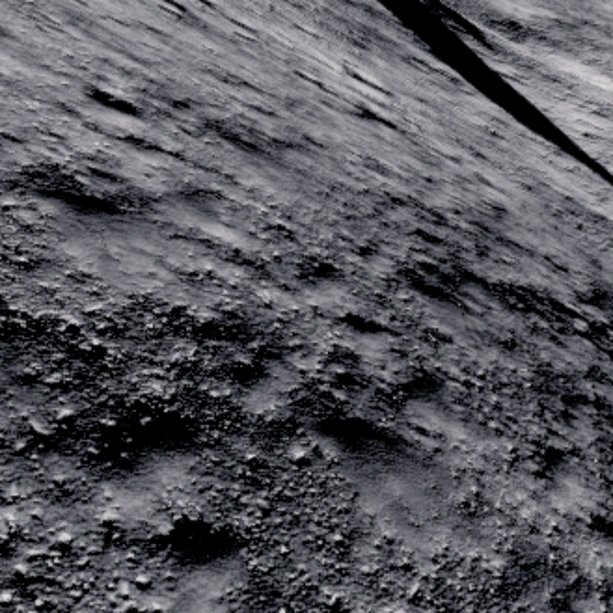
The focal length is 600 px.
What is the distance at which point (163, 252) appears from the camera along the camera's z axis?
721 centimetres

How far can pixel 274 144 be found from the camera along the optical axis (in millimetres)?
11141

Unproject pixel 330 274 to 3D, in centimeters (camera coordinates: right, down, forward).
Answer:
(34, -51, 893)

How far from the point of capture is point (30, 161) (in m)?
7.03

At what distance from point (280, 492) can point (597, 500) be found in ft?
17.1

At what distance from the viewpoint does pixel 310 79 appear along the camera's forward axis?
49.8ft

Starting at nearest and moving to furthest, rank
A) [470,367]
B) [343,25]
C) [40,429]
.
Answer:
[40,429] → [470,367] → [343,25]

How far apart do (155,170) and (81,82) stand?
213 cm

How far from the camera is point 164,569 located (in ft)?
15.6

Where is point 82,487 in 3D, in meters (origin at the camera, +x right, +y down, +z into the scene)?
(-1.80, 1.43, 4.80)

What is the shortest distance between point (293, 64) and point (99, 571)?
13.8m

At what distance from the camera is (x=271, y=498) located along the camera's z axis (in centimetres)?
571

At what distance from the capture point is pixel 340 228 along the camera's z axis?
400 inches

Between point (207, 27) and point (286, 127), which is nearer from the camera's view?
point (286, 127)

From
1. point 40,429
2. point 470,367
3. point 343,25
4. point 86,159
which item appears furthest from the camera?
point 343,25

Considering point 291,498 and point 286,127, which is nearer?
point 291,498

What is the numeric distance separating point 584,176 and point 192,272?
22874 mm

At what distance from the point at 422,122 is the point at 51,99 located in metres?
12.5

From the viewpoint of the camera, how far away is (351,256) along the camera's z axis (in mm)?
9669

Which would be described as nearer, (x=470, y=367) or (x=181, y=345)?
(x=181, y=345)

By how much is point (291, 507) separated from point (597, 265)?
47.1 ft

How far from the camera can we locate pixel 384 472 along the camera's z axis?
673 cm

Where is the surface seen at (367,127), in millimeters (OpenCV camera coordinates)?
(1510, -4526, 14736)
